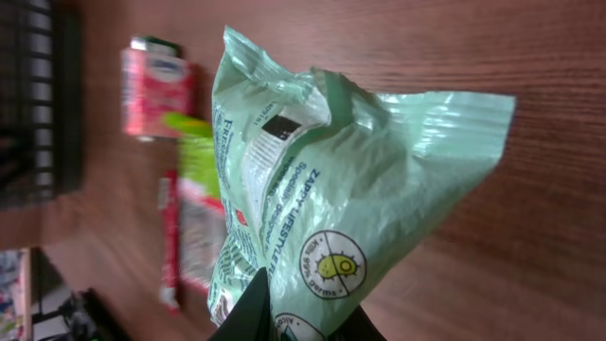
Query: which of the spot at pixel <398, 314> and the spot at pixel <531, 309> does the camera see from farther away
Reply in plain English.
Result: That's the spot at pixel <398, 314>.
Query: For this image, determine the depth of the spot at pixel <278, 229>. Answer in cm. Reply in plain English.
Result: About 6.9 centimetres.
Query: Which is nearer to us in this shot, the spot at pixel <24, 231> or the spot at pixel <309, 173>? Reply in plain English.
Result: The spot at pixel <309, 173> is closest.
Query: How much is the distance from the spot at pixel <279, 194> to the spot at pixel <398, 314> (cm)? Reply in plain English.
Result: My estimate is 14.4 centimetres.
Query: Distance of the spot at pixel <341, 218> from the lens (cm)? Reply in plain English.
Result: Depth: 6.2 centimetres.
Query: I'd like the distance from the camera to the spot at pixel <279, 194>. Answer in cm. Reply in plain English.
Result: Close to 7.1 centimetres.
